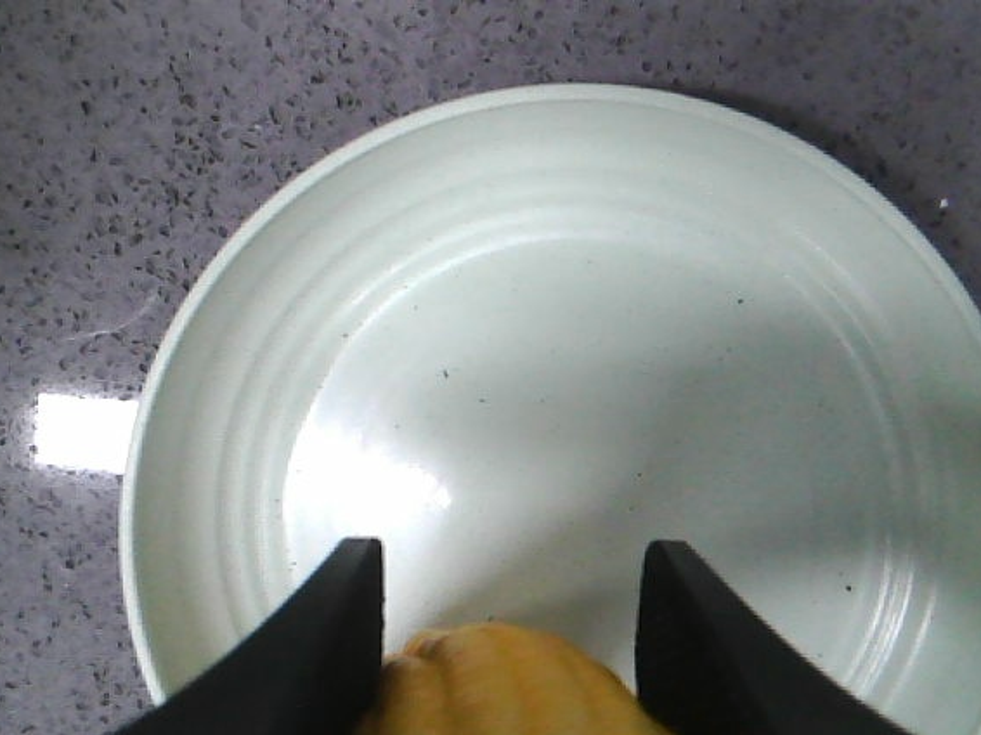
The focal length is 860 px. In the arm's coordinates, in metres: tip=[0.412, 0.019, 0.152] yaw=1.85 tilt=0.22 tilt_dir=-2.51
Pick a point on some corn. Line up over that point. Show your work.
Corn: at (496, 728)
Where the gripper would land: (516, 604)
Gap right in the picture: about -0.001 m
Gap up in the picture: about 0.001 m
Picture right, in the arm's axes = (cos(yaw), sin(yaw)) = (cos(1.85), sin(1.85)) = (-0.276, 0.961)
Picture up, in the arm's axes = (-sin(yaw), cos(yaw)) = (-0.961, -0.276)
Move = gap right * picture right + gap up * picture up = -0.001 * (-0.276, 0.961) + 0.001 * (-0.961, -0.276) = (-0.001, -0.001) m
Goal = tip + move = (0.412, 0.019) + (-0.001, -0.001) = (0.411, 0.018) m
Distance to move = sqrt((-0.001)^2 + (-0.001)^2) = 0.001 m
Already lined up (within 0.02 m)? 0.001 < 0.02, so yes
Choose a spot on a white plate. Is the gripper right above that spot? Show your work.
White plate: at (543, 330)
Where the gripper would land: (516, 604)
Gap right in the picture: about 0.000 m
Gap up in the picture: about 0.031 m
Picture right, in the arm's axes = (cos(yaw), sin(yaw)) = (cos(1.85), sin(1.85)) = (-0.276, 0.961)
Picture up, in the arm's axes = (-sin(yaw), cos(yaw)) = (-0.961, -0.276)
Move = gap right * picture right + gap up * picture up = 0.000 * (-0.276, 0.961) + 0.031 * (-0.961, -0.276) = (-0.030, -0.009) m
Goal = tip + move = (0.412, 0.019) + (-0.030, -0.009) = (0.382, 0.010) m
Distance to move = sqrt((-0.030)^2 + (-0.009)^2) = 0.031 m
Lined up (within 0.02 m)? 0.031 >= 0.02, so no
